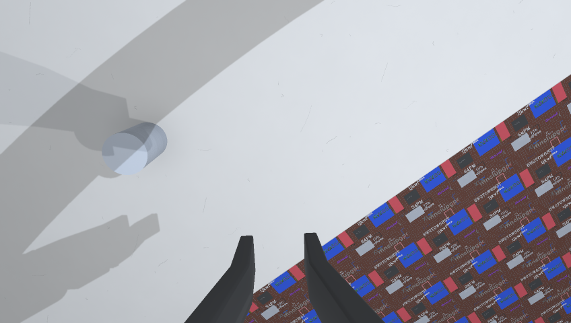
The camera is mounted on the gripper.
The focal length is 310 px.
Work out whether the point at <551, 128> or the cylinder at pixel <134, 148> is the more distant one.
The point at <551, 128>.
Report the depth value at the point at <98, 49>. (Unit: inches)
13.8 in.
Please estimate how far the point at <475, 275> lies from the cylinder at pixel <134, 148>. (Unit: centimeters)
161.6 cm.
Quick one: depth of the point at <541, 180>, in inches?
52.2 in.
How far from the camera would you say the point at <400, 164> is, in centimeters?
42.0 cm.
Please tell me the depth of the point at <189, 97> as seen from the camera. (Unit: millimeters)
373 mm.
